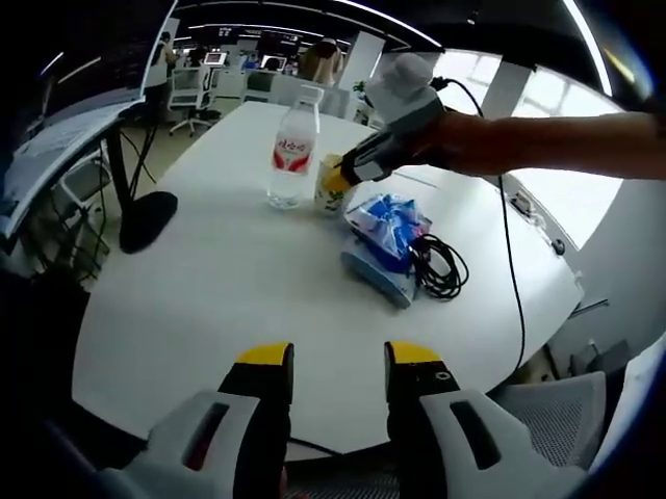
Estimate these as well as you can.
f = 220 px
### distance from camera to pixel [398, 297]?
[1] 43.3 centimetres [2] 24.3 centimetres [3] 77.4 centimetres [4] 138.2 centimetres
[2] 24.3 centimetres

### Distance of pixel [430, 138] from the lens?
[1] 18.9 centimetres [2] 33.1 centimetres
[1] 18.9 centimetres

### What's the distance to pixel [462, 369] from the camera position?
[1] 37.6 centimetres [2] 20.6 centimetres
[2] 20.6 centimetres

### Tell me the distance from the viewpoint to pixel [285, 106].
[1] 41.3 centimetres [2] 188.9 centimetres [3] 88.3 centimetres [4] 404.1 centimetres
[3] 88.3 centimetres

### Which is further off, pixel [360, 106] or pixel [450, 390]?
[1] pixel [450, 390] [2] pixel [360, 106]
[2] pixel [360, 106]

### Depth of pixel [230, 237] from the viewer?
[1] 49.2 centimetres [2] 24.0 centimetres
[2] 24.0 centimetres

